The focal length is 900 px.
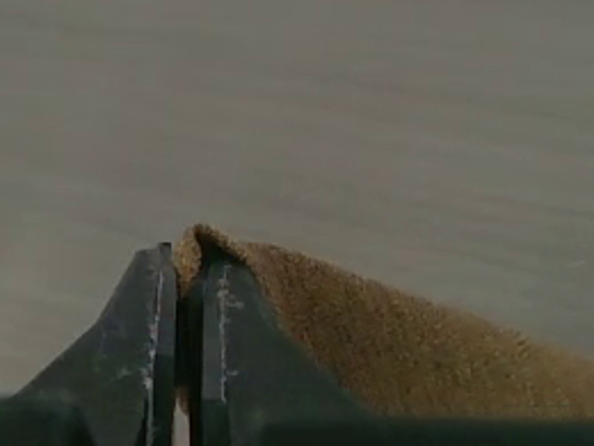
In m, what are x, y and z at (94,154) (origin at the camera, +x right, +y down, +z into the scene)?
(-0.148, -0.050, 0.642)

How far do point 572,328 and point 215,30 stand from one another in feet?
1.08

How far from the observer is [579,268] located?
52.7 cm

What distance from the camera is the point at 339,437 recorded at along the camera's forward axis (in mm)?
34

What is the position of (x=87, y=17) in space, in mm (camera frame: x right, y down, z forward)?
(-169, -166, 701)

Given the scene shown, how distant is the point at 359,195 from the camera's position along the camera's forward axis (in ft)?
1.90

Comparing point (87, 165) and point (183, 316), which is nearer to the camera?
point (183, 316)

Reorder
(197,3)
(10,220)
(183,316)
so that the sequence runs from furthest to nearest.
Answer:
(197,3)
(10,220)
(183,316)

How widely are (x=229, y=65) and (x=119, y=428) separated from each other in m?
0.59

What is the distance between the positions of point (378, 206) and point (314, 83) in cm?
10.7

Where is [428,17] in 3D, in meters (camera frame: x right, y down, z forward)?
(0.090, -0.143, 0.623)

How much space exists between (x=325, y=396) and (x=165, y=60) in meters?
0.60

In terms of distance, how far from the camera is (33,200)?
2.090 feet

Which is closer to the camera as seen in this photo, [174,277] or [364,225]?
[174,277]

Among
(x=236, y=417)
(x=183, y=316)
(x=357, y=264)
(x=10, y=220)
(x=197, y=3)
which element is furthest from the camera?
(x=197, y=3)

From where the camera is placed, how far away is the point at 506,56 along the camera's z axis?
0.60 meters

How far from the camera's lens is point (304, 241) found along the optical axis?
57.4cm

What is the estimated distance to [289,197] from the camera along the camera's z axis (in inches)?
23.21

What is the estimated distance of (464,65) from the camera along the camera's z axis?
1.972 ft

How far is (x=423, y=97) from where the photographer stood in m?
0.60

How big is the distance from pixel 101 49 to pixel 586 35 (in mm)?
352

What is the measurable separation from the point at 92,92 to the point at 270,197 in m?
0.18

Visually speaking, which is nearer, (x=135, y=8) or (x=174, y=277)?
(x=174, y=277)
